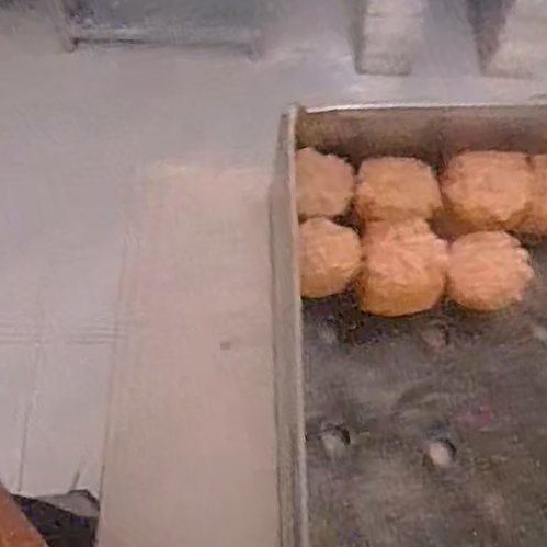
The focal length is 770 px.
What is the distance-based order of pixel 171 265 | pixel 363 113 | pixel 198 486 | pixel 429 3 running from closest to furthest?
pixel 363 113, pixel 198 486, pixel 171 265, pixel 429 3

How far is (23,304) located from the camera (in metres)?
0.598

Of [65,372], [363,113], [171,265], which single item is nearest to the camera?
[363,113]

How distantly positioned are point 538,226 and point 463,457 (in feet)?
0.462

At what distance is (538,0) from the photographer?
4.267ft

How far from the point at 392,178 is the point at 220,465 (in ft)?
0.643

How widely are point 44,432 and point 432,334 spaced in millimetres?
319

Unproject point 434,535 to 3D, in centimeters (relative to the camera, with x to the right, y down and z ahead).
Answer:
(8.6, 14.0, 40.8)

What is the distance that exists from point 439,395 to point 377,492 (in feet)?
0.219

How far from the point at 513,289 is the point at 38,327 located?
0.360m

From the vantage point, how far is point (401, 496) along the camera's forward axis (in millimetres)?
414

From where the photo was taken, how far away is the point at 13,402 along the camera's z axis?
58.2cm

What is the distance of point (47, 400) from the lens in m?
0.591

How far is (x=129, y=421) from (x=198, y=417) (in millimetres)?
61

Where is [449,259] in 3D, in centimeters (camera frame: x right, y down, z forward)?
(9.7, -0.8, 42.4)

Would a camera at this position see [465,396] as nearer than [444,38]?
Yes

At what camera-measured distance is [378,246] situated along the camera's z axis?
1.355 feet

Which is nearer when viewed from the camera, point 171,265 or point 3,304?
point 171,265

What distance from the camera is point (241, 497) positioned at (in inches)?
17.21

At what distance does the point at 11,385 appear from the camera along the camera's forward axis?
0.582 m

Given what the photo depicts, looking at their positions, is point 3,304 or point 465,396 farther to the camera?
point 3,304

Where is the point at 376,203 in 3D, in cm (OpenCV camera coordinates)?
(5.8, -4.0, 43.7)

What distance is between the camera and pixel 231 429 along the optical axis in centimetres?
45.5
